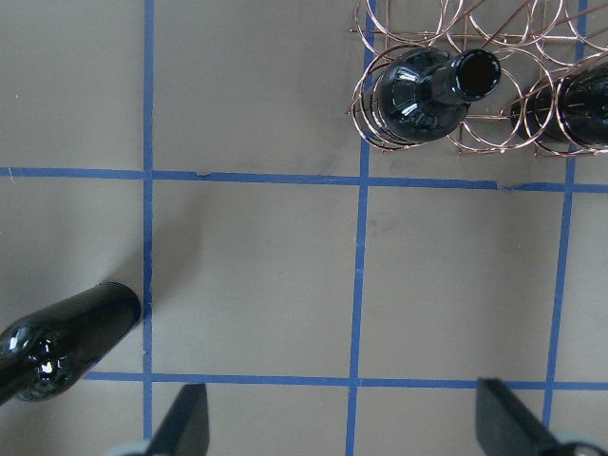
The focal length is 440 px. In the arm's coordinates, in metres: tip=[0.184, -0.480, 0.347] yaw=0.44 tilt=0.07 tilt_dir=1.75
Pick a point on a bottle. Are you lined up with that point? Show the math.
Bottle: at (51, 346)
Going straight down, the gripper lands at: (312, 265)
Offset right in the image ≈ -0.214 m
Offset up in the image ≈ -0.041 m
Image right, in the arm's axes = (cos(yaw), sin(yaw)) = (cos(0.44), sin(0.44)) = (0.905, 0.426)
Image up, in the arm's axes = (-sin(yaw), cos(yaw)) = (-0.426, 0.905)
Move = offset right · image right + offset up · image up = -0.214 · (0.905, 0.426) + (-0.041) · (-0.426, 0.905) = (-0.176, -0.128) m
Target = tip + move = (0.184, -0.480) + (-0.176, -0.128) = (0.008, -0.608) m
Distance to move = √((-0.176)² + (-0.128)²) = 0.218 m
Lined up (within 0.02 m)? 0.218 ≥ 0.02, so no
